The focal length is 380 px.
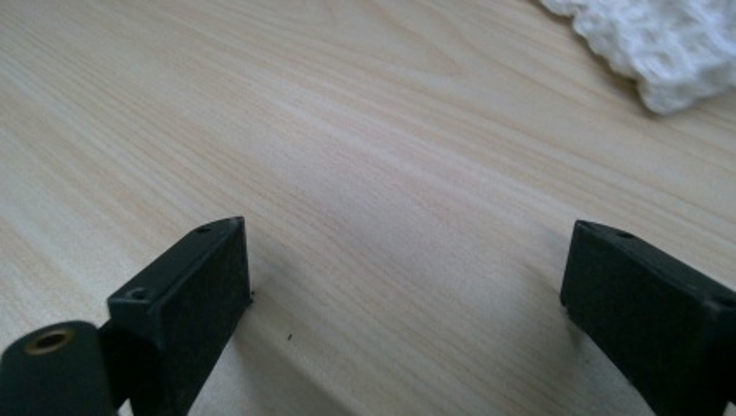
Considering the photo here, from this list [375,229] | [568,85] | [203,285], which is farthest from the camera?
[568,85]

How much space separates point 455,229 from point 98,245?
0.338 ft

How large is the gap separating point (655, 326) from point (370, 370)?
2.33 inches

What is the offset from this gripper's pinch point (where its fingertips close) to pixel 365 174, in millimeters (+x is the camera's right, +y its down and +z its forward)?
(-9, -17, 7)

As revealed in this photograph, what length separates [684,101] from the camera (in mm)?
134

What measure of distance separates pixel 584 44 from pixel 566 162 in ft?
0.204

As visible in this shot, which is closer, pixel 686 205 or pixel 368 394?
pixel 368 394

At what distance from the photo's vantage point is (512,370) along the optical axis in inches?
3.62

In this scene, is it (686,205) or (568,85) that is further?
(568,85)

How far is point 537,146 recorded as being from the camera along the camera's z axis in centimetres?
12.5

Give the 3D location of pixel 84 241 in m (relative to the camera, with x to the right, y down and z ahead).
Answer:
(-0.081, 0.010, 0.108)

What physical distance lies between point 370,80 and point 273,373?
10.3cm

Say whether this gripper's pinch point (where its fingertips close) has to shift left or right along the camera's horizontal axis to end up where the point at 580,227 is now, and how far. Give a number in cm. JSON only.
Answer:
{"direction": "right", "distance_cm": 3.7}

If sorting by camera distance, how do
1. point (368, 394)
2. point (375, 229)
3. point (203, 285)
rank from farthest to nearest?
1. point (375, 229)
2. point (368, 394)
3. point (203, 285)

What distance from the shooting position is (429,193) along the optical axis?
11.6 cm

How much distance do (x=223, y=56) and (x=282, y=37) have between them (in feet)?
0.080

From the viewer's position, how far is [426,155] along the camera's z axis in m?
0.123

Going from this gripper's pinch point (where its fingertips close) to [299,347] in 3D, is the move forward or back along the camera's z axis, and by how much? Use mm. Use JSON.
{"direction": "back", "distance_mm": 18}

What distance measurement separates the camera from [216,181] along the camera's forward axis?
0.118 metres

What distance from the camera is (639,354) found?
0.068 m

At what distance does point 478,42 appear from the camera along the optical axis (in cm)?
15.0

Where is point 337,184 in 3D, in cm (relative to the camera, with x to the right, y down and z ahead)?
(-0.9, -0.7, 11.8)

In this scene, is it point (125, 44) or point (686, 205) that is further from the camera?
point (125, 44)

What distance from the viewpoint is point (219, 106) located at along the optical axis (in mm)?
133

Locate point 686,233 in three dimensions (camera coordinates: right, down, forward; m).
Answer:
(0.094, 0.007, 0.110)

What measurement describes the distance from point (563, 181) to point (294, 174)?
0.279 ft

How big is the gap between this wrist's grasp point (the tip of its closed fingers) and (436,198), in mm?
16
